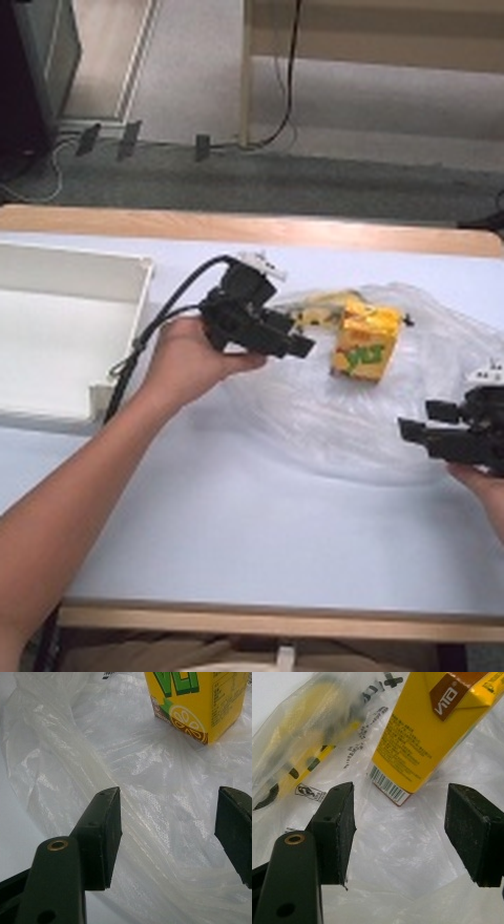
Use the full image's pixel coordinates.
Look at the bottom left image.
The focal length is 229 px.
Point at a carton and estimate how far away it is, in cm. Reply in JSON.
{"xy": [195, 700], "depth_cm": 14.7}
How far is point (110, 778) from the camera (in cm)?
18.7
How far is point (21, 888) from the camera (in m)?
0.07
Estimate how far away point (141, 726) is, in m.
0.21
